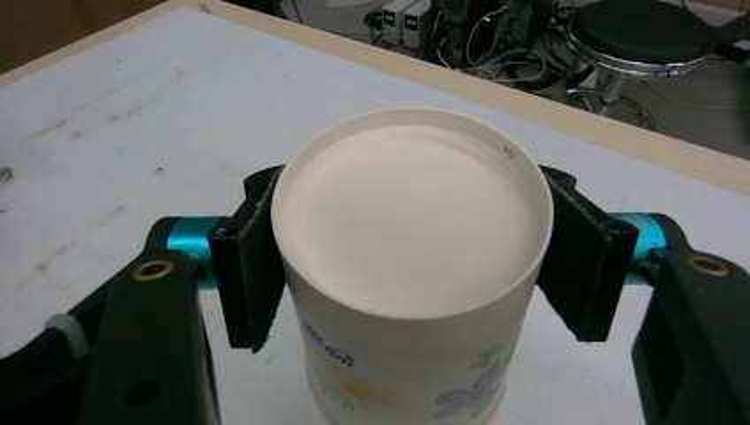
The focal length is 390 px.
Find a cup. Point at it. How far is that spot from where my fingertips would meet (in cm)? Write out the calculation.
Where the fingertips would meet: at (405, 234), depth ≈ 11.2 cm
Cup: at (413, 209), depth ≈ 8.5 cm
Forward = object depth − fingertip depth = 8.5 − 11.2 = -2.7 cm
Right of the fingertips ≈ 0.0 cm
Down from the fingertips ≈ -0.7 cm
Straight-line distance = √(forward² + right² + down²) = √((-2.7)² + 0.0² + (-0.7)²) = 2.8 cm
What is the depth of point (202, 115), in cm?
41.3
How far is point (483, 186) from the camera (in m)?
0.088
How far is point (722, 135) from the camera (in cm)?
130.7
